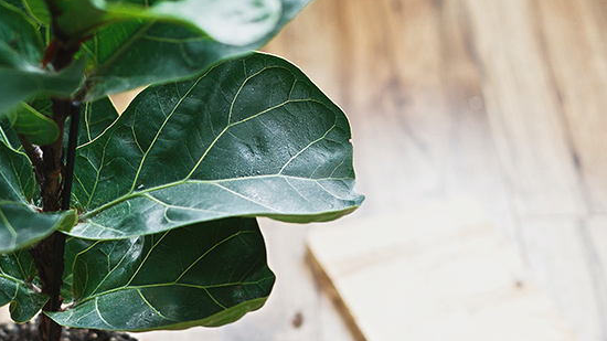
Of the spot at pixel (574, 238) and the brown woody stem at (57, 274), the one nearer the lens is the brown woody stem at (57, 274).
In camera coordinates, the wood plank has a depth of 101.0 cm.
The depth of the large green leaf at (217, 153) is 69.9 cm.
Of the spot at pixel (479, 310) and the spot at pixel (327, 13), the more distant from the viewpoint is the spot at pixel (327, 13).
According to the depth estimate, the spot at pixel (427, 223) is 106.9 cm from the camera.
